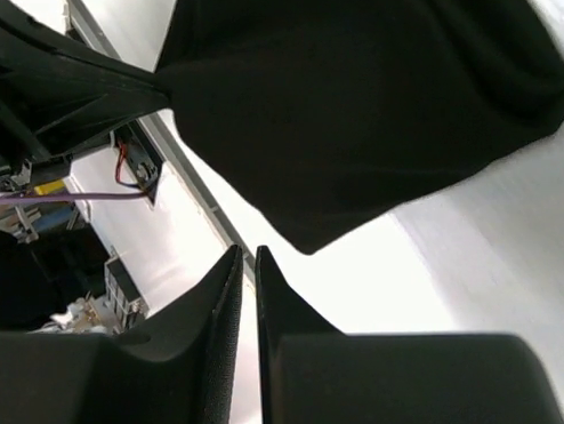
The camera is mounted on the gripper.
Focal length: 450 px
How far into the scene is the clothing at 359,70, counting from the camera? Give it in inches.

8 inches

Estimate depth: the point at 338,189. Give it in inches.

9 inches

The point at 399,292 — depth? Give it in inches.

10 inches

Less than 10 inches between the lens and the point at 518,167? Yes or no?

yes

Which is the more distant of the point at 107,238 and the point at 129,229?

the point at 107,238

distance camera the point at 371,222
Give it in inches.

10 inches

